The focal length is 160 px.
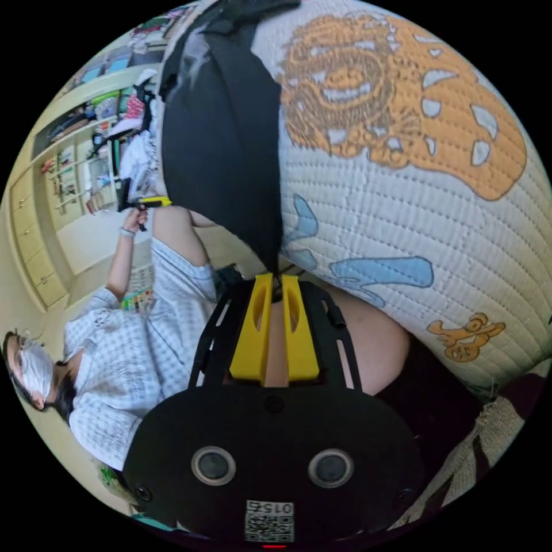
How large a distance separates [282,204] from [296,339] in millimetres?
113

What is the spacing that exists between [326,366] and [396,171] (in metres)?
0.10

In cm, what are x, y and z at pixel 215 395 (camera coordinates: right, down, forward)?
(-2.0, 4.0, 4.5)

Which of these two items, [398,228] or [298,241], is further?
[298,241]

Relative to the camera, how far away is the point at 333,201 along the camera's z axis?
9.5cm

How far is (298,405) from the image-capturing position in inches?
1.70

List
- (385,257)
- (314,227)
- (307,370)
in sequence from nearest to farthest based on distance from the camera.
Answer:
(307,370)
(385,257)
(314,227)

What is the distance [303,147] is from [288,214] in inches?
2.20

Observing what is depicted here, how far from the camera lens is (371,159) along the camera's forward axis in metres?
0.07

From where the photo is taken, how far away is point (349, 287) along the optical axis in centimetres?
11.7

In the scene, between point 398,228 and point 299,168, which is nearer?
point 398,228

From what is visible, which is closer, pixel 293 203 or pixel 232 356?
pixel 232 356

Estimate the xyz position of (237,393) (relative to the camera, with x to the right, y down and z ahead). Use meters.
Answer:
(-0.013, 0.039, 0.047)

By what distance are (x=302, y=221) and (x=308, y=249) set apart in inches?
0.93

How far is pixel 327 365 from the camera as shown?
0.198 ft

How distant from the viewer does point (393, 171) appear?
0.06 meters

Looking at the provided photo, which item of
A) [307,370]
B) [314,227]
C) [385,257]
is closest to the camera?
[307,370]

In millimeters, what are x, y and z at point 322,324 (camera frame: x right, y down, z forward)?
(25, 23, 79)

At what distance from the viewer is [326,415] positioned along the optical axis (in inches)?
1.57

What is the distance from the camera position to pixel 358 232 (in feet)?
0.30

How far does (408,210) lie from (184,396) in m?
0.13

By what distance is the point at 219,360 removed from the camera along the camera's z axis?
0.206ft
